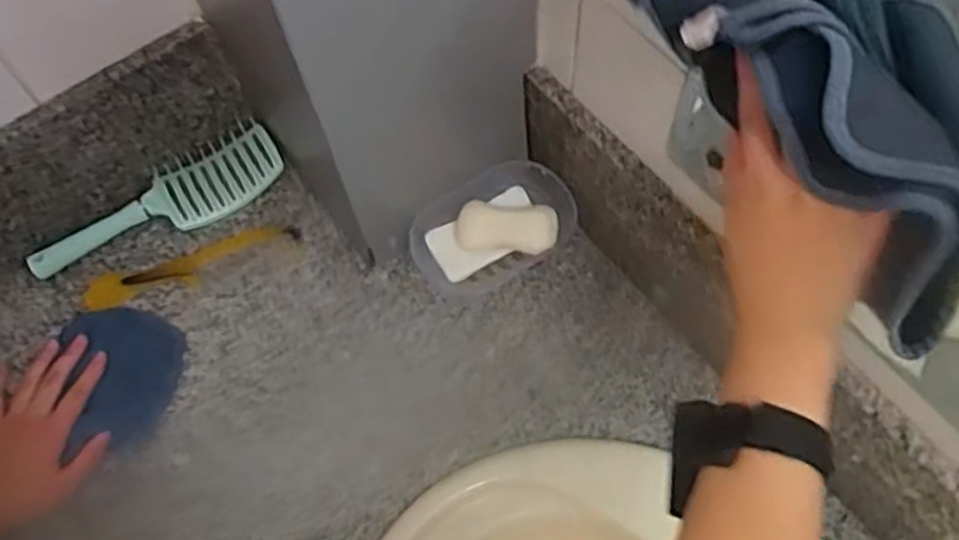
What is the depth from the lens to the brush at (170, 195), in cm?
77.8
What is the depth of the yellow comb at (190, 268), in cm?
76.7
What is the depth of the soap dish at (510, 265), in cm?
74.2
